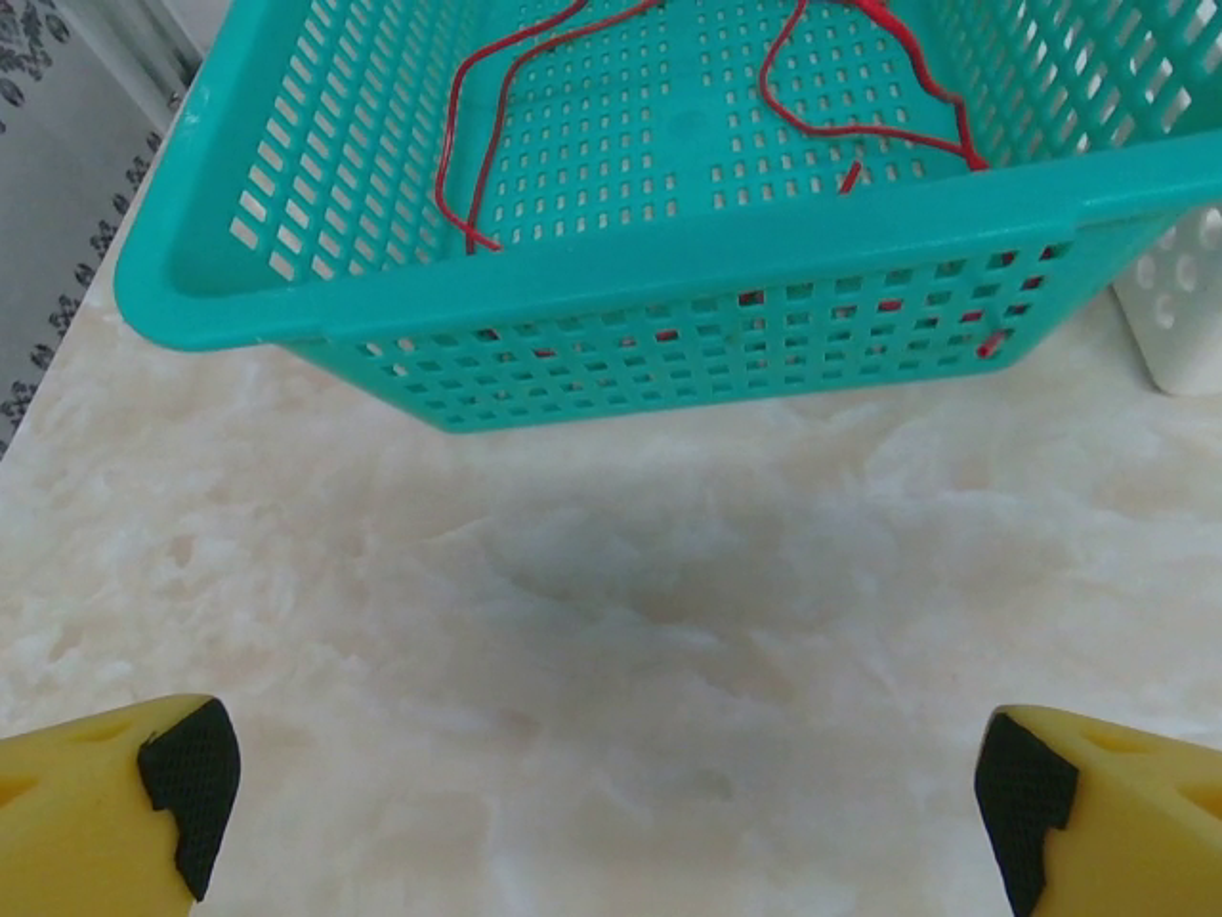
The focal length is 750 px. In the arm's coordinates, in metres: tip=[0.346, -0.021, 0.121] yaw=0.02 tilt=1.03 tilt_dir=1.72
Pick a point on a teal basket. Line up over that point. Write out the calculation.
Teal basket: at (684, 262)
Where the gripper would land: (689, 834)
Error right in the image ≈ 0.014 m
Error up in the image ≈ 0.083 m
Image right, in the arm's axes = (cos(yaw), sin(yaw)) = (cos(0.02), sin(0.02)) = (1.000, 0.020)
Image up, in the arm's axes = (-sin(yaw), cos(yaw)) = (-0.020, 1.000)
Move = error right × image right + error up × image up = 0.014 × (1.000, 0.020) + 0.083 × (-0.020, 1.000) = (0.012, 0.083) m
Target = tip + move = (0.346, -0.021) + (0.012, 0.083) = (0.358, 0.062) m
Length of the move = √(0.012² + 0.083²) = 0.084 m
Lined up to begin with (within 0.02 m)? 0.084 ≥ 0.02, so no
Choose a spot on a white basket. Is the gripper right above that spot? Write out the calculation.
White basket: at (1169, 291)
Where the gripper would land: (689, 834)
Error right in the image ≈ 0.135 m
Error up in the image ≈ 0.122 m
Image right, in the arm's axes = (cos(yaw), sin(yaw)) = (cos(0.02), sin(0.02)) = (1.000, 0.020)
Image up, in the arm's axes = (-sin(yaw), cos(yaw)) = (-0.020, 1.000)
Move = error right × image right + error up × image up = 0.135 × (1.000, 0.020) + 0.122 × (-0.020, 1.000) = (0.133, 0.125) m
Target = tip + move = (0.346, -0.021) + (0.133, 0.125) = (0.479, 0.104) m
Length of the move = √(0.133² + 0.125²) = 0.183 m
Lined up (within 0.02 m)? 0.183 ≥ 0.02, so no
